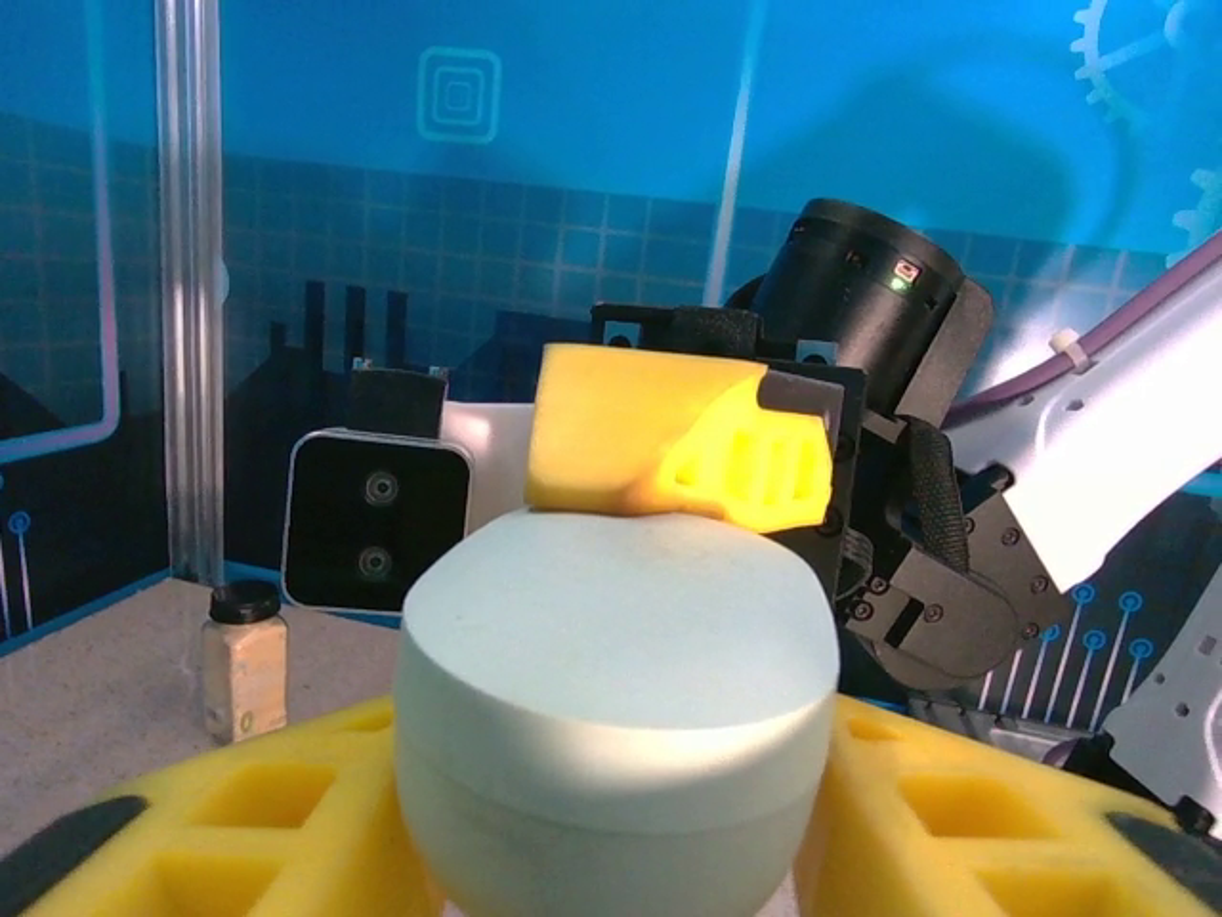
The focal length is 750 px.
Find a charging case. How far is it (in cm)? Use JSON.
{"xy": [617, 682], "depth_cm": 5.9}
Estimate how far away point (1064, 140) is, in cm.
55.8
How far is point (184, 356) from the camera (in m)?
0.72
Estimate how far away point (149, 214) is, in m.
0.68
